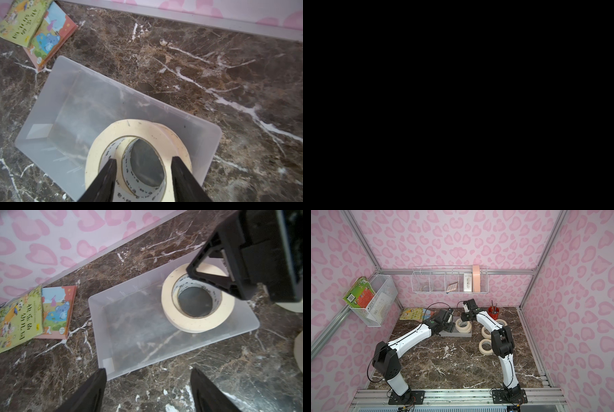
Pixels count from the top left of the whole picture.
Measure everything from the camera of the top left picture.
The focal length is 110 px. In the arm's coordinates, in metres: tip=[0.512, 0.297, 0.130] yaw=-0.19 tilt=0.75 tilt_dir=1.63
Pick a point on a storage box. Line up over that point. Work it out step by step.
Storage box: pixel (68, 112)
Where the gripper would land: (156, 148)
Gap right in the picture ≈ -0.195 m
Gap up in the picture ≈ 0.063 m
Picture right, in the arm's axes = (cos(yaw), sin(yaw)) = (cos(-0.19), sin(-0.19)) = (0.982, -0.189)
Picture up, in the arm's axes = (-sin(yaw), cos(yaw)) = (0.189, 0.982)
Move = gap right × picture right + gap up × picture up = -0.195 × (0.982, -0.189) + 0.063 × (0.189, 0.982) = (-0.180, 0.099) m
Goal = tip + move = (0.512, 0.297) + (-0.180, 0.099) = (0.332, 0.396) m
Distance to move = √((-0.180)² + 0.099²) = 0.205 m
Lined up to begin with (within 0.02 m)? 0.205 ≥ 0.02, so no
